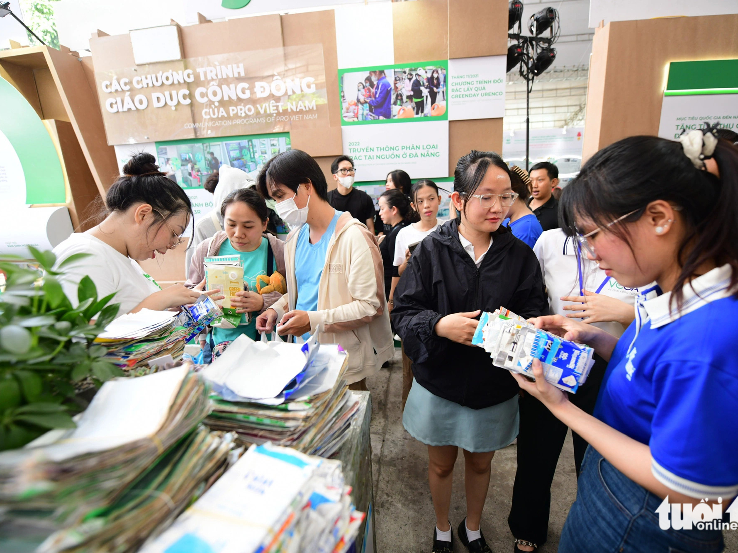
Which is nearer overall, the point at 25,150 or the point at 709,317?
the point at 709,317

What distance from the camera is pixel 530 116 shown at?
49.5ft

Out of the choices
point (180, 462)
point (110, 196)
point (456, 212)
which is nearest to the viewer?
point (180, 462)

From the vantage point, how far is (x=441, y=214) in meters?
3.97

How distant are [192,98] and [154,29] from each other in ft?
2.46

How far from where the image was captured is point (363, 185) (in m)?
4.01

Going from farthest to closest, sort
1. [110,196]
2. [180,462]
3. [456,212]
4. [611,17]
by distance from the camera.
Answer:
[611,17] > [456,212] > [110,196] > [180,462]

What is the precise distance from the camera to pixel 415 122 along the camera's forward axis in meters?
3.68

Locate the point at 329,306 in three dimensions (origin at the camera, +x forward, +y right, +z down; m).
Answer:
(1.80, -0.20, 0.15)

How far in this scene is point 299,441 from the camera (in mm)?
794

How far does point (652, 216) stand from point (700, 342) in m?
0.30

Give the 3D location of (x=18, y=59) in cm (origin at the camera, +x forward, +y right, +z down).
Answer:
(404, -387, -240)

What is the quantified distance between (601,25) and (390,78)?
220 centimetres

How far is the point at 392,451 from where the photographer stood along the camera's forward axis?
2.49 meters

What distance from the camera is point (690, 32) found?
328cm

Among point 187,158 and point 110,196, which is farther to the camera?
point 187,158

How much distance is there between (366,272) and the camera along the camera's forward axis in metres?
1.71

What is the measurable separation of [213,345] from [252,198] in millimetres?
871

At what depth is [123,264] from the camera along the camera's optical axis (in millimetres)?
1436

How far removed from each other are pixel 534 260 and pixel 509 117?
14.3 metres

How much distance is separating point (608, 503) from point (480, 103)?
3535 mm

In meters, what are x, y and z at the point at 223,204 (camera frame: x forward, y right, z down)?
(2.08, -0.84, -0.42)

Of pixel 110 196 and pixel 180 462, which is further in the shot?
pixel 110 196
